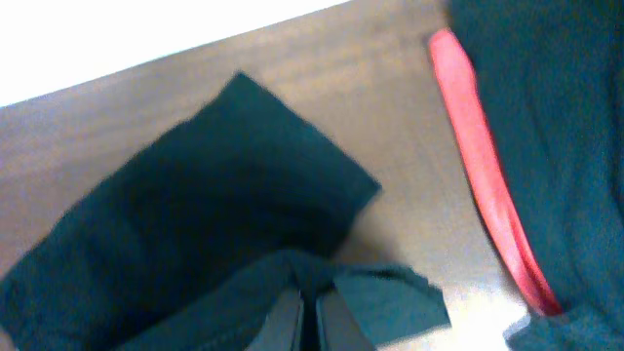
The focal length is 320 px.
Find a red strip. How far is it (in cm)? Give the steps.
Location: (453, 69)
Edge pixels: (436, 32), (539, 311)
Apparent span = sqrt((539 - 436)^2 + (311 - 32)^2) = 297 px
Physical span: about 34.5 cm
Distance = focal length * physical span / apparent span = 320 * 34.5 / 297 = 37.2 cm
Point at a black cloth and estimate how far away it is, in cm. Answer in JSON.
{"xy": [241, 188], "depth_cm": 42.6}
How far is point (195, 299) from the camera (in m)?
0.398
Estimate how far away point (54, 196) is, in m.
0.488
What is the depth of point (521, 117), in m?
0.363
